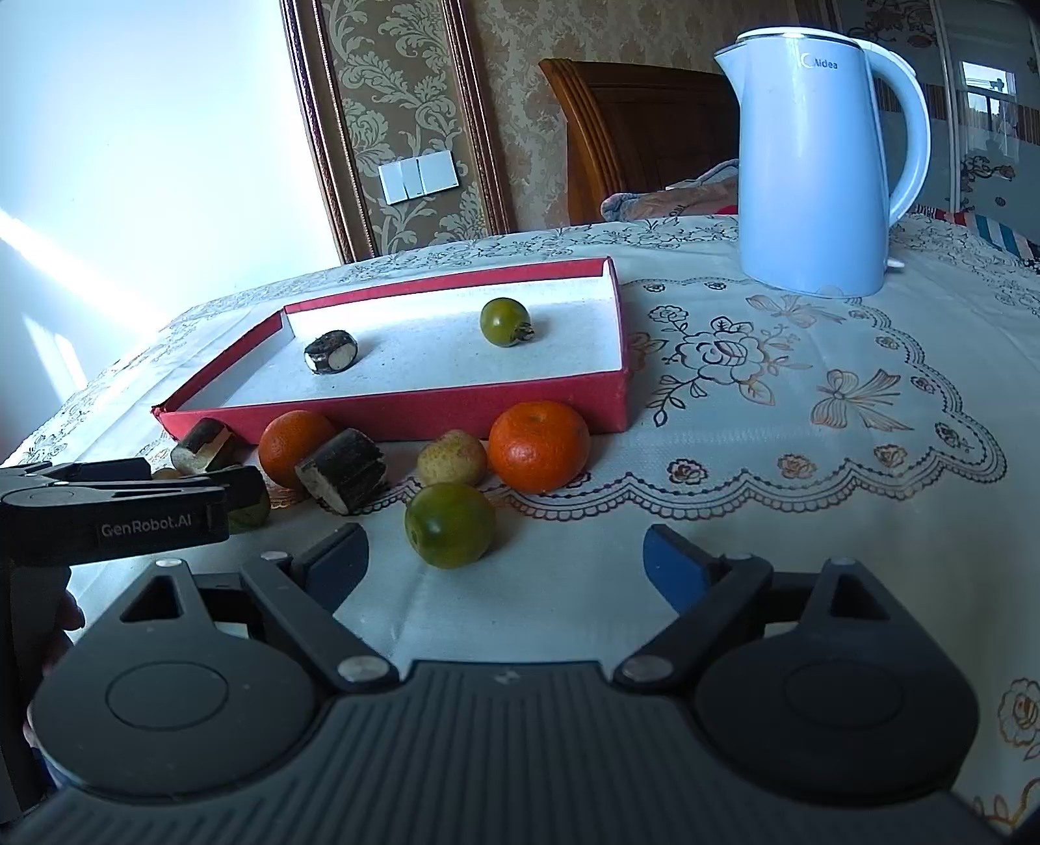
(1) Give your best guess for how wide the green tomato at (x=504, y=318) is.
Solution: 3.3 cm.
(2) how far between the green tomato at (x=504, y=318) and the light blue kettle at (x=818, y=209)
Solution: 27.5 cm.
(3) What depth does the camera see the light blue kettle at?
Solution: 31.0 cm.
